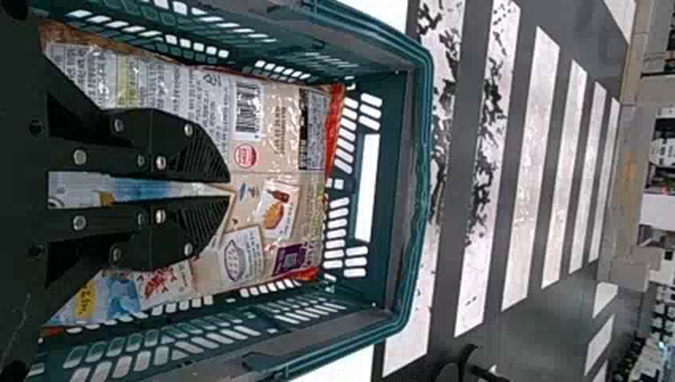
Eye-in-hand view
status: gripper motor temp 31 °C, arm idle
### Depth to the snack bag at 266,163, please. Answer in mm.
238 mm

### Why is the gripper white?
It isn't, it's black.

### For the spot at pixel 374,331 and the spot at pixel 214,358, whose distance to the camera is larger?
The spot at pixel 374,331

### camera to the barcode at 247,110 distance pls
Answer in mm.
226 mm

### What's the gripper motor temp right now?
The gripper motor is at 31 °C.

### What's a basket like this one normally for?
Carrying items while shopping.

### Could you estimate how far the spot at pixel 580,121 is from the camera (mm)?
3617 mm

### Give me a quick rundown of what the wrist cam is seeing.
A black two-fingered gripper is over a green plastic basket with a printed plastic package inside. Beyond the basket there's a dark floor with white stripes, and what look like store shelves in the background. The view is turned sideways.

